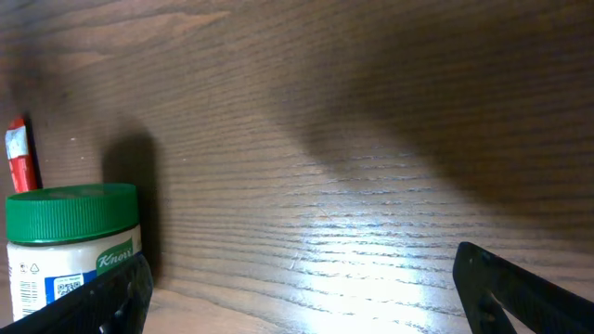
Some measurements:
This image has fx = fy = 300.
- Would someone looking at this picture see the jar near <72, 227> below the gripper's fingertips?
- No.
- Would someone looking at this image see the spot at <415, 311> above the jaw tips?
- No.
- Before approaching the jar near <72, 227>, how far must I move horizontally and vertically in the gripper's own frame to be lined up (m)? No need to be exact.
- It's 0.12 m left and 0.03 m down in the gripper's frame.
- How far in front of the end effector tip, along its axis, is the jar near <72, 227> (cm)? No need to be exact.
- I'd say 6 cm.
